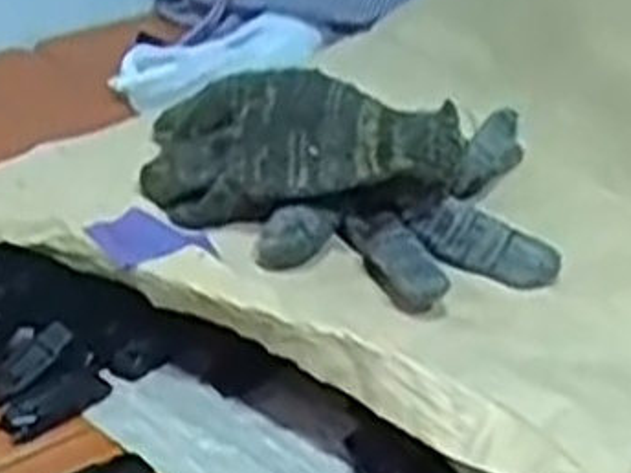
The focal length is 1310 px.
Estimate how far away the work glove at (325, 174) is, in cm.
74.7
